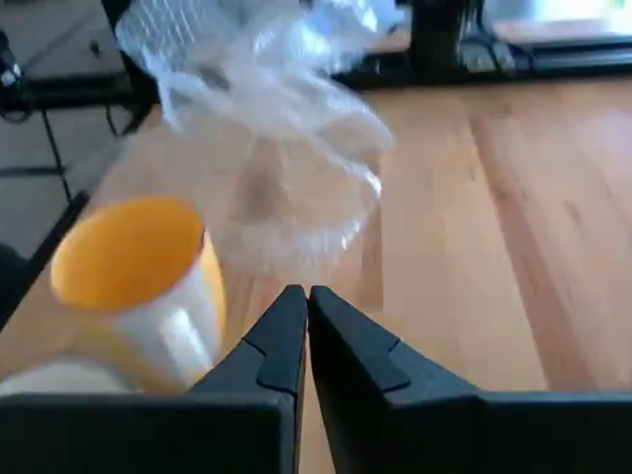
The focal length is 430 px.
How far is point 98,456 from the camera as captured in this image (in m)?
0.033

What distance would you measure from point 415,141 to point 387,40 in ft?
0.622

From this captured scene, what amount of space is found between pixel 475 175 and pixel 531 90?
145 millimetres

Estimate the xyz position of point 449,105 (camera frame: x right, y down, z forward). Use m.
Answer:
(0.126, -0.125, 0.419)

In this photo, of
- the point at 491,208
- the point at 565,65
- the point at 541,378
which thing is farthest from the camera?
the point at 565,65

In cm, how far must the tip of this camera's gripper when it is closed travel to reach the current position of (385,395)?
5.2

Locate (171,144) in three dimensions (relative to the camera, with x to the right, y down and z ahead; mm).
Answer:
(-144, -92, 414)

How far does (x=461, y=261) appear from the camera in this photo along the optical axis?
29.5 cm

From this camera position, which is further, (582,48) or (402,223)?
(582,48)

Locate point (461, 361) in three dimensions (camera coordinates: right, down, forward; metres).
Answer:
(0.081, 0.070, 0.247)

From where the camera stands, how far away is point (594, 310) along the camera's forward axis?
0.265m

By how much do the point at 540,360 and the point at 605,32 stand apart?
413 millimetres

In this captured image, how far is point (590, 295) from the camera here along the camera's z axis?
272 millimetres

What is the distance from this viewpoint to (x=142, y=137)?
1.396 feet

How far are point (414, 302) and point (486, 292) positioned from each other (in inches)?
1.79

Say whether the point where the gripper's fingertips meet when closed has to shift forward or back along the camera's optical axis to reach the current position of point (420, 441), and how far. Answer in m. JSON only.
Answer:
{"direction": "back", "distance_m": 0.064}

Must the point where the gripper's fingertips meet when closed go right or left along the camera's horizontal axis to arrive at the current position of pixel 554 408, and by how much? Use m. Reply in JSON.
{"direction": "right", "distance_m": 0.019}

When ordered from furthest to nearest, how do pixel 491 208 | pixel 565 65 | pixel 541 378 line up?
pixel 565 65 → pixel 491 208 → pixel 541 378

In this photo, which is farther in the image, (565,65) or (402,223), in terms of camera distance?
(565,65)

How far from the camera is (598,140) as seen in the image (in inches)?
14.67

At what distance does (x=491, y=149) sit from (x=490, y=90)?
0.095 m

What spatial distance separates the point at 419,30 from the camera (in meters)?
0.440

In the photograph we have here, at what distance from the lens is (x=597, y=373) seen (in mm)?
240

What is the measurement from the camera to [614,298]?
0.886 ft

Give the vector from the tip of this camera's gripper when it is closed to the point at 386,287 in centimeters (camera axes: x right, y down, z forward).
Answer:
(4.4, 1.4, 17.4)

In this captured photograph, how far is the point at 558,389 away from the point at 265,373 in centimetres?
22.7
